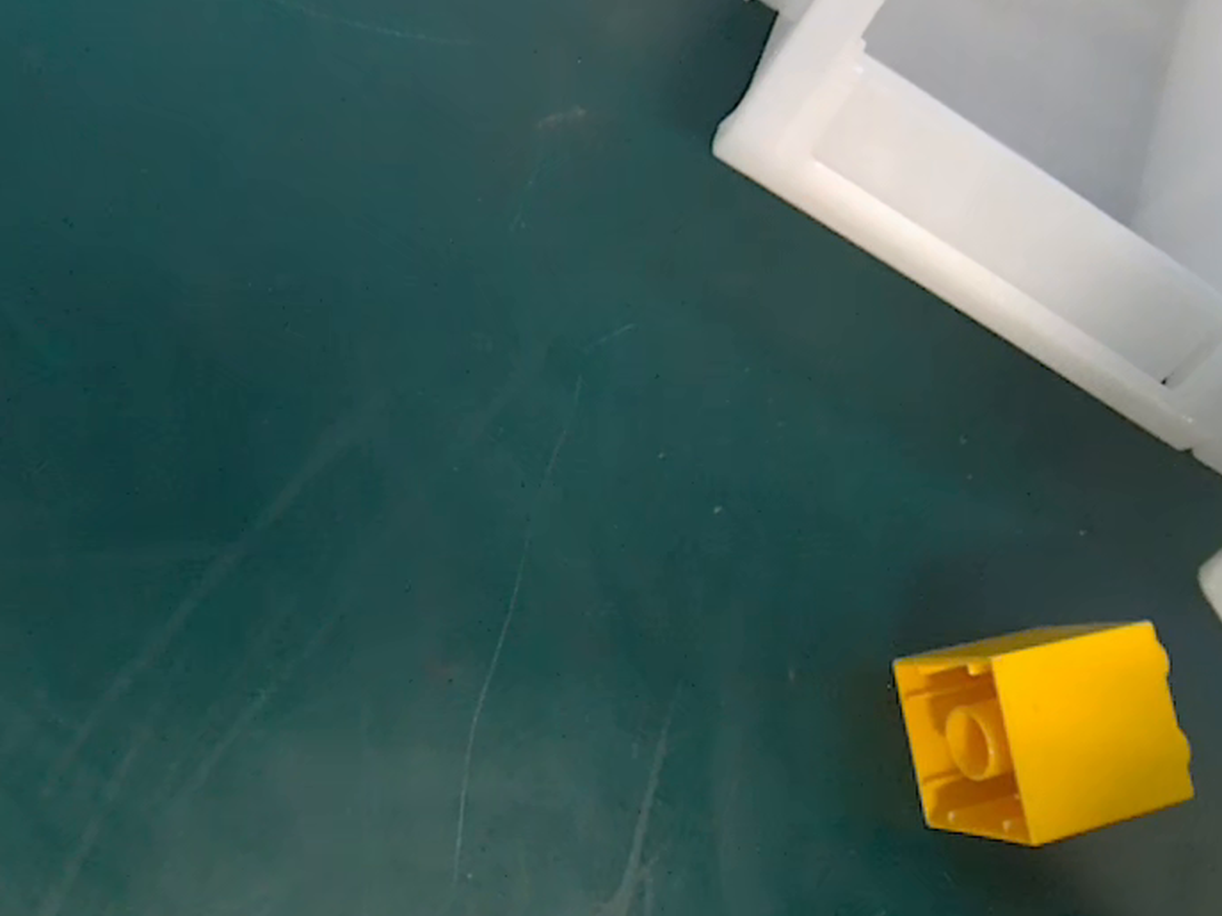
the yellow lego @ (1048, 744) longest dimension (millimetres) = 48
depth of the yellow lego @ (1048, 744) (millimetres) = 217
